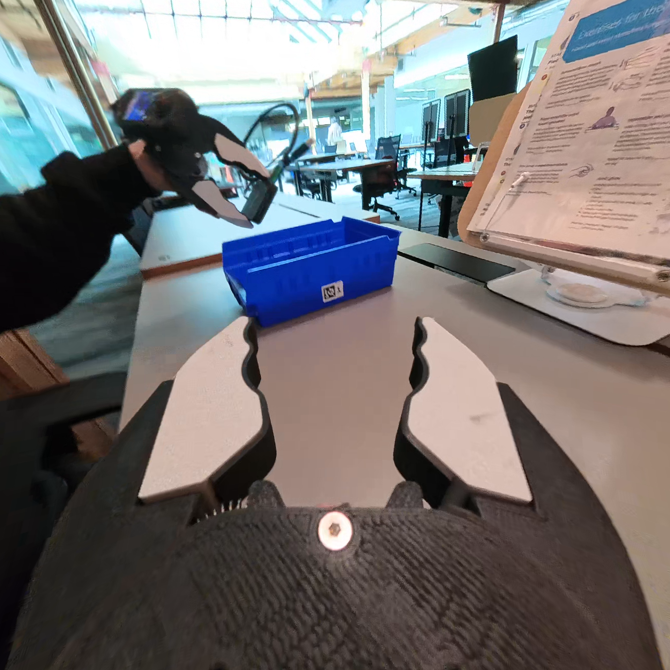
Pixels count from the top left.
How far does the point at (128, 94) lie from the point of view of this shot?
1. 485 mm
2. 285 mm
2
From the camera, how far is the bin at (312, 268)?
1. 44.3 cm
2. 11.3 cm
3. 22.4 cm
1
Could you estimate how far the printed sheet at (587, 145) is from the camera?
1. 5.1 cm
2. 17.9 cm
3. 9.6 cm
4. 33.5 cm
4
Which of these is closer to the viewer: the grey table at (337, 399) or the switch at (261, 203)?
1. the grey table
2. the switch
1
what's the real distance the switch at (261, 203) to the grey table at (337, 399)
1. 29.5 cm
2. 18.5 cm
1
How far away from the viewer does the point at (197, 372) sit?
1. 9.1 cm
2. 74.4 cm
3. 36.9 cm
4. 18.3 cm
1
